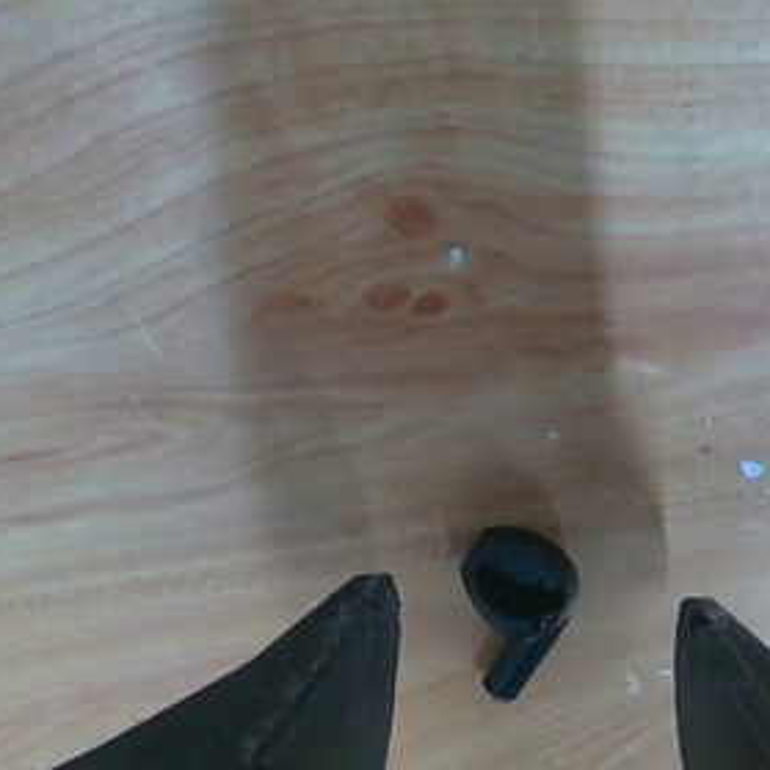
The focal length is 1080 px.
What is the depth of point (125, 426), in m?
0.142
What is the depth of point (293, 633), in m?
0.120
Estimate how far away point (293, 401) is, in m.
0.141
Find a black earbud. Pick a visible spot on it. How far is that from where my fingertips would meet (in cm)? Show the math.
Where the fingertips would meet: at (527, 605), depth: about 14.9 cm
Black earbud: at (520, 578), depth: about 15.2 cm
Forward = object depth - fingertip depth = 15.2 - 14.9 = 0.3 cm
Right of the fingertips: about -0.1 cm
Down from the fingertips: about -0.3 cm
Distance = sqrt(forward^2 + right^2 + down^2) = sqrt(0.3^2 + (-0.1)^2 + (-0.3)^2) = 0.4 cm
